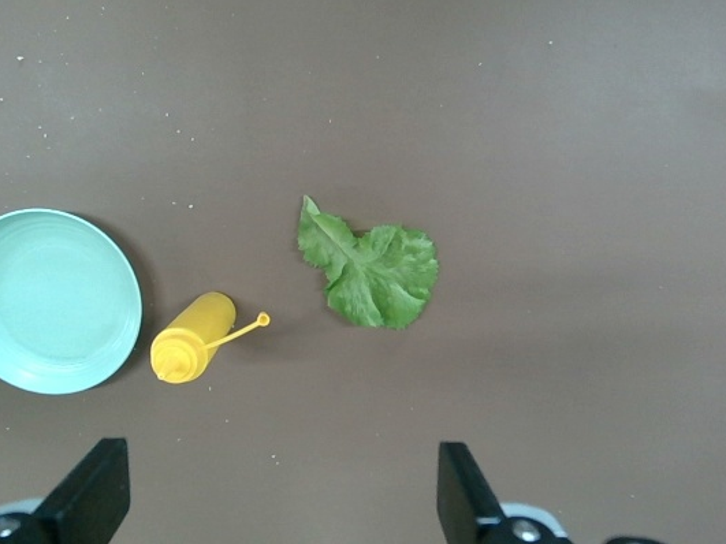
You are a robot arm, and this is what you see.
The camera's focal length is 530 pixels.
Input: How far are the pincers' tips from the green lettuce leaf near (382, 272) in cm?
Output: 40.1
Input: Tell me if the yellow squeeze bottle near (185, 347) is further right than the fingers.
Output: Nope.
Input: How much further along its pointing direction must the tool tip go to reach the level of the yellow squeeze bottle near (185, 347) in cm?
Output: 25.6
